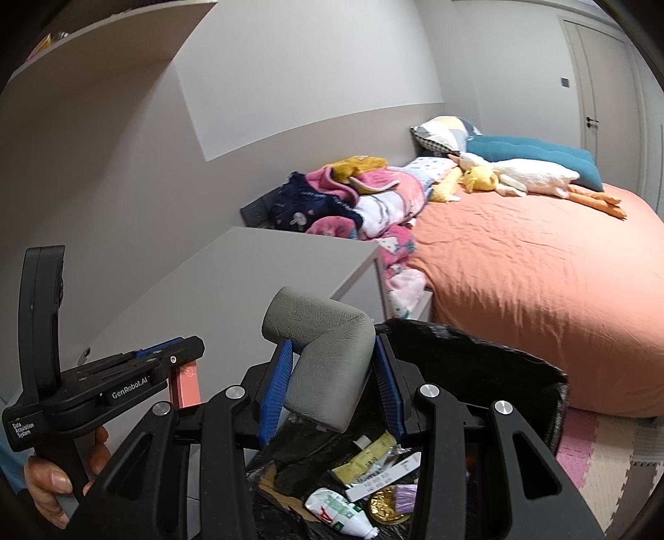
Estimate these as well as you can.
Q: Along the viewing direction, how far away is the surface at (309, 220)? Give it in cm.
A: 69 centimeters
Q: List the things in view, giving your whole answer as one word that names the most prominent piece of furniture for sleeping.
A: Bed
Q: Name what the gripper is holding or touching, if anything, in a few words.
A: A grey L-shaped padded piece
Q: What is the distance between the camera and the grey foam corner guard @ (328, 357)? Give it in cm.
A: 11 centimeters
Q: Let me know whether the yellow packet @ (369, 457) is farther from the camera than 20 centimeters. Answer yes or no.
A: Yes
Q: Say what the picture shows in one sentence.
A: A gripper holds a grey, bent padded piece above a black-lined bin containing assorted rubbish, in a bedroom with piled clothes and soft toys.
